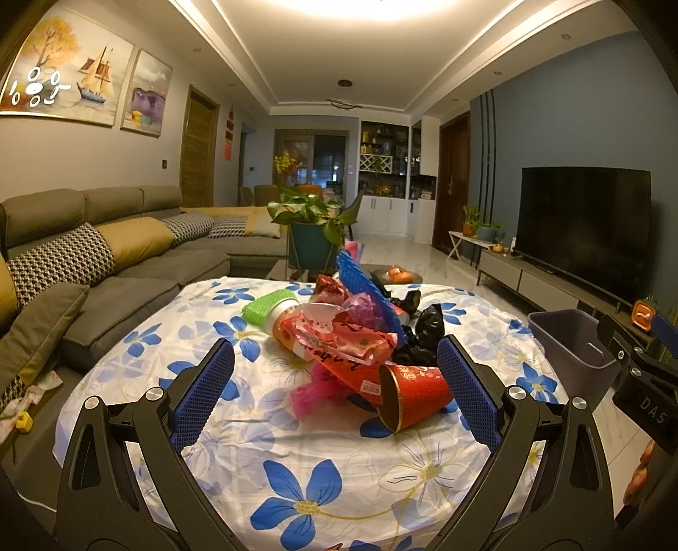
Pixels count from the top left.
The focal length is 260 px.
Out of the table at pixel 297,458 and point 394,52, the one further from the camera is point 394,52.
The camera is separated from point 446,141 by 393.5 centimetres.
